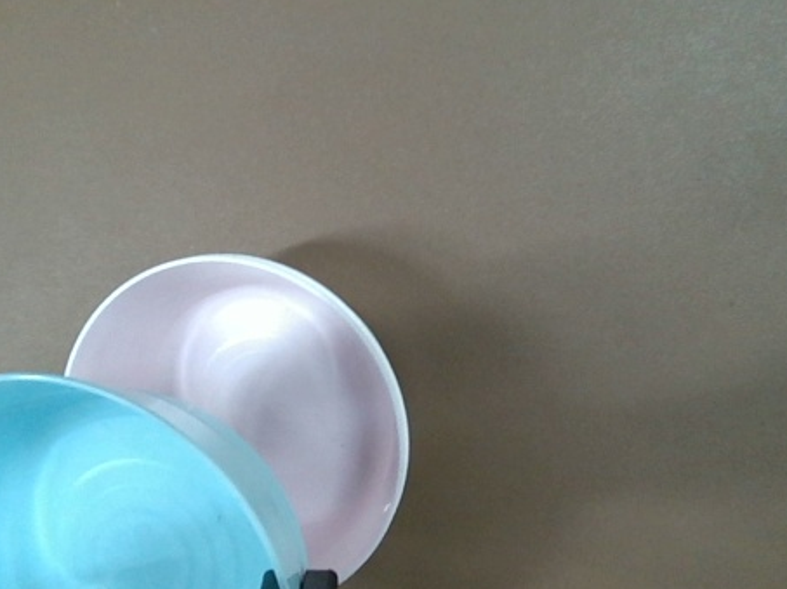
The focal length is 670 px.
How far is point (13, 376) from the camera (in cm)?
13.5
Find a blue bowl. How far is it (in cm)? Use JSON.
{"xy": [46, 553], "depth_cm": 18.3}
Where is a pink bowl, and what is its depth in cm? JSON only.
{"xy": [263, 395], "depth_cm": 26.0}
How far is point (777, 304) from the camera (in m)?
0.222
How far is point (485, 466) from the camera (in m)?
0.258
